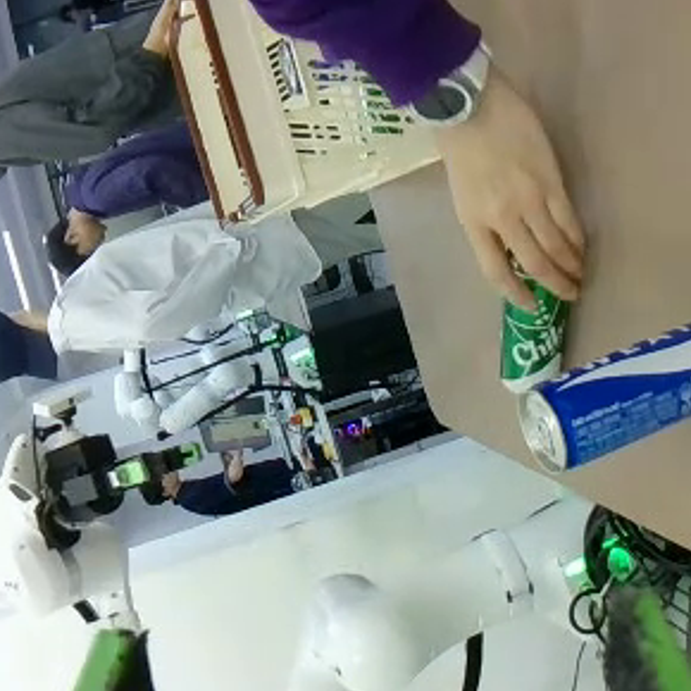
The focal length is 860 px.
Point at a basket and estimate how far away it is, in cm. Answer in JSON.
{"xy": [291, 127], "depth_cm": 71.5}
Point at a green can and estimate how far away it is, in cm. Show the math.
Position in the image: (530, 334)
Edges: (504, 330), (564, 334)
Span in the image = √((564 − 504)² + (334 − 330)²) = 60 px
Physical span ≈ 4.8 cm
Distance from the camera = focal length × physical span / span in the image = 860 × 4.8 / 60 = 68.8 cm
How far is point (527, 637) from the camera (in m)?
1.37
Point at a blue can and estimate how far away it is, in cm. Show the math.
Position in the image: (632, 394)
Edges: (617, 351), (651, 432)
Span in the image = √((651 − 617)² + (432 − 351)²) = 88 px
Physical span ≈ 5.0 cm
Distance from the camera = focal length × physical span / span in the image = 860 × 5.0 / 88 = 48.9 cm
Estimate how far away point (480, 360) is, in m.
0.93
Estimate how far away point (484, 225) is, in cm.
62.8
